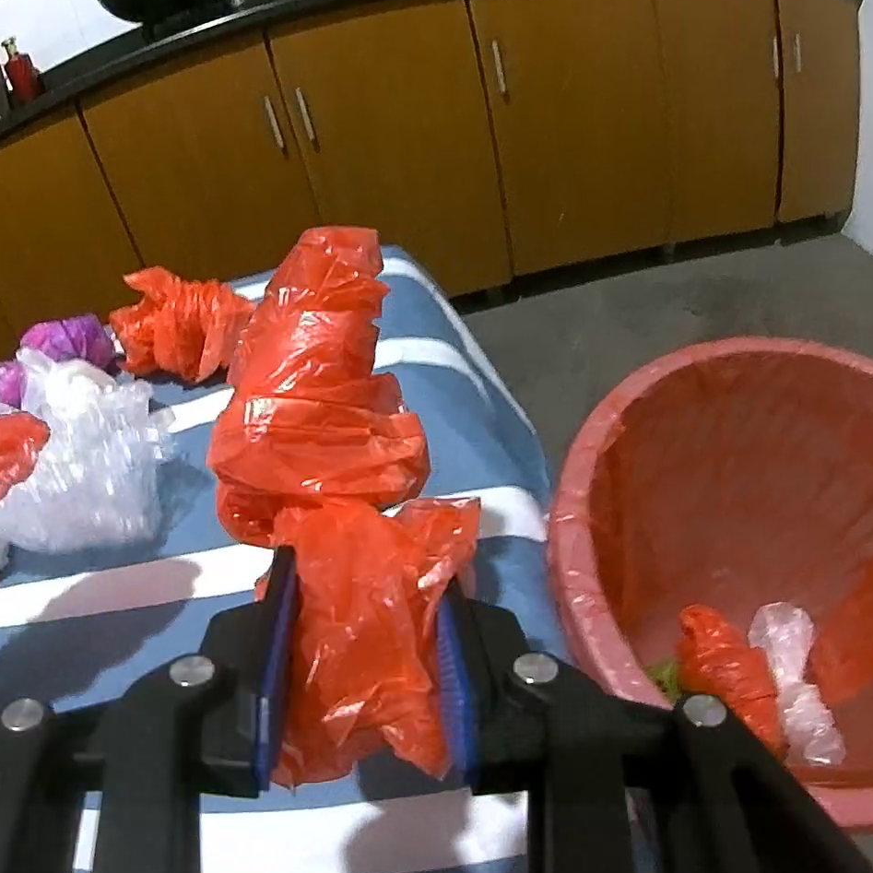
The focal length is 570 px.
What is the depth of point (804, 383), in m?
0.273
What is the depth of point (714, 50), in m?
0.860
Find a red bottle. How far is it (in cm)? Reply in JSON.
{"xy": [21, 71], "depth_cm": 111.9}
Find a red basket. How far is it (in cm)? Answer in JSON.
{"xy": [743, 475], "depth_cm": 32.0}
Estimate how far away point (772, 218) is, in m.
1.137
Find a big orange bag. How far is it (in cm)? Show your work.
Position in the image: (184, 329)
Opposite edges: (167, 372), (189, 281)
Span in the image = sqrt((189 - 167)^2 + (372 - 281)^2) = 94 px
Physical span: about 6.3 cm
Depth = focal length * physical span / span in the image = 570 * 6.3 / 94 = 38.2 cm
